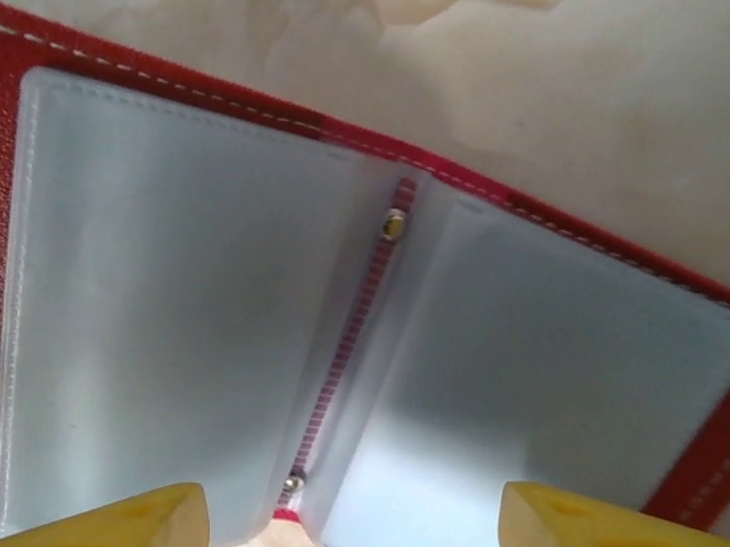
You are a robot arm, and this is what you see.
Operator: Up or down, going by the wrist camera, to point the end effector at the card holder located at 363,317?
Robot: up
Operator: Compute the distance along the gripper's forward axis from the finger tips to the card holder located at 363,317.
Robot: 0.031m
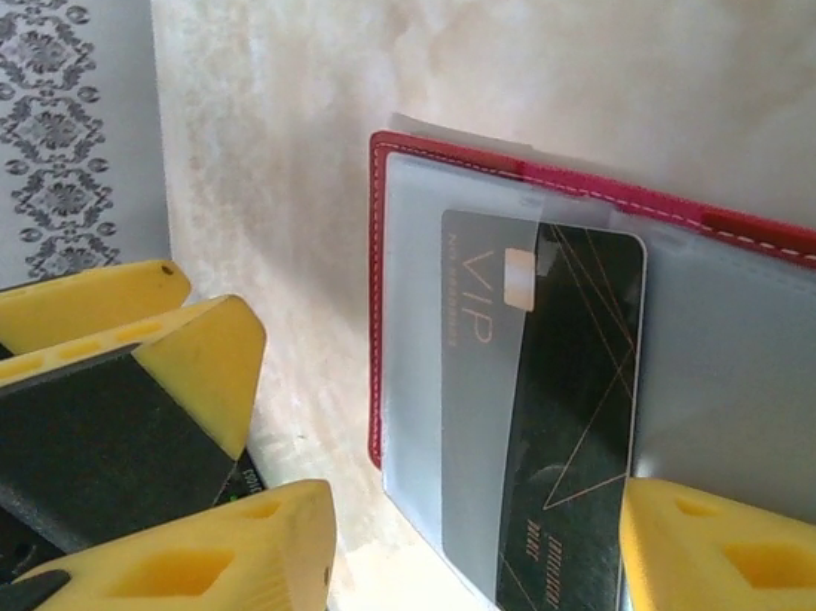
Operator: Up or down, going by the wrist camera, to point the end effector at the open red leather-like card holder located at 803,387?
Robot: up
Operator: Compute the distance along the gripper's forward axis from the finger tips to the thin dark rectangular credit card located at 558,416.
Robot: 0.022m
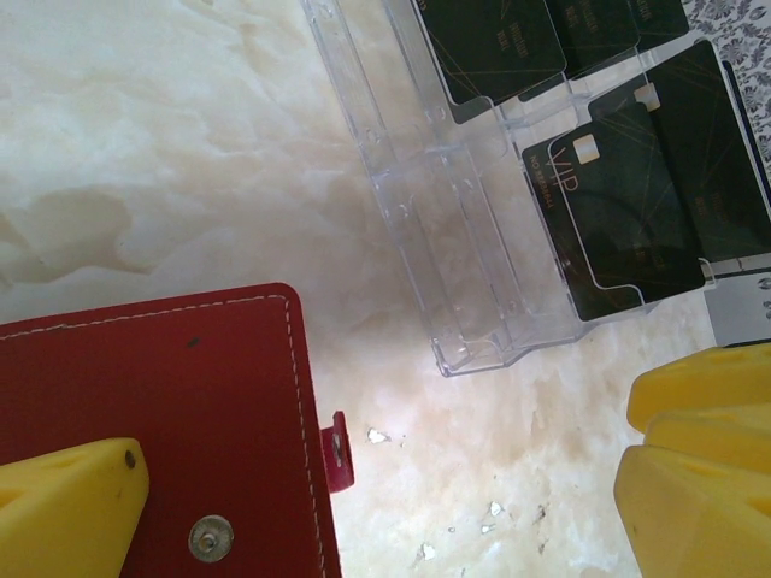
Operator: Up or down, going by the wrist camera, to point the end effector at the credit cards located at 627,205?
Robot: up
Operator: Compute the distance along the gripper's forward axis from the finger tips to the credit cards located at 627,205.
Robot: 0.123m
